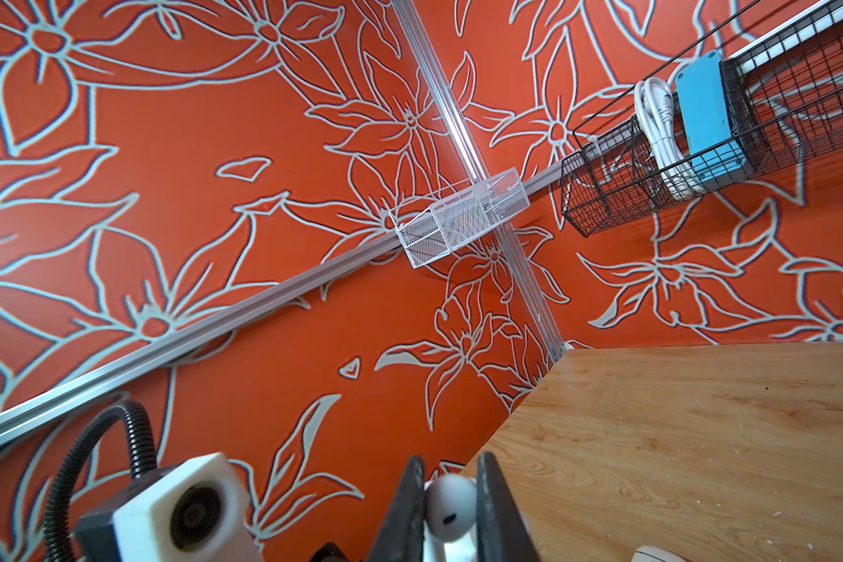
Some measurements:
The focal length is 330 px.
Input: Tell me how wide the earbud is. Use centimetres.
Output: ~1.1 cm.
